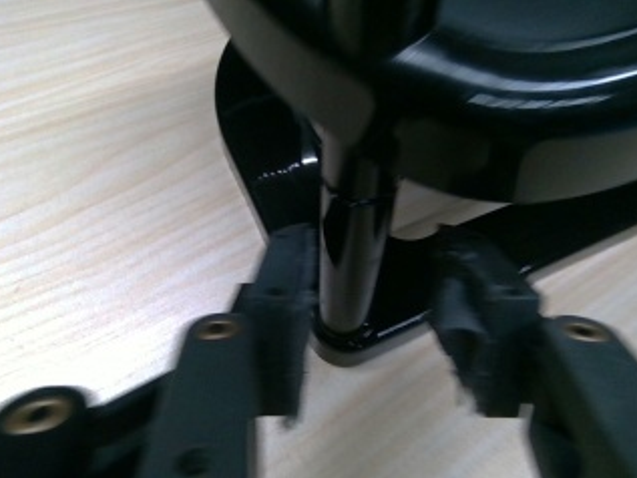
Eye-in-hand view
Query: Can you see whether the point at 495,458 or the black post at 350,250 is farther from the camera?
Result: The point at 495,458.
Query: Estimate the camera's range to the point at 310,167.
Result: About 0.171 meters.
Query: Which sits in front relative to the camera, the point at 557,452 or the point at 577,282?
Result: The point at 557,452.
